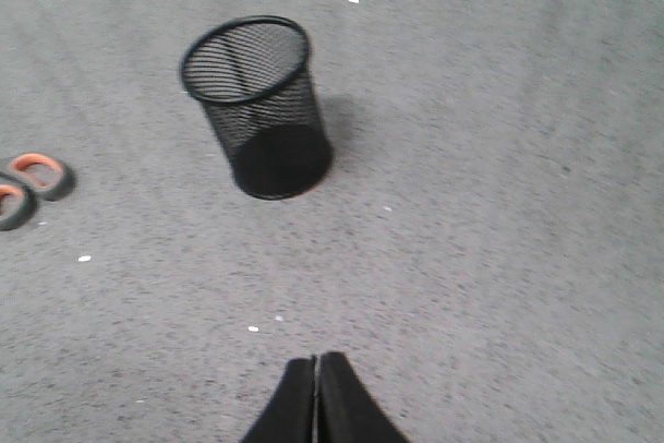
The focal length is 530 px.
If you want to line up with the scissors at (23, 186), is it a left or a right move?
Left.
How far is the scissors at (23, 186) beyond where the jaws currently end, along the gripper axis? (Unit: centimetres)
35.6 cm.
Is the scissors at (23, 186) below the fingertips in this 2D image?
No.
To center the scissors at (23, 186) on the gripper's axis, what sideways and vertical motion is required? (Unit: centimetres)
Left: 24.8 cm; down: 3.9 cm.
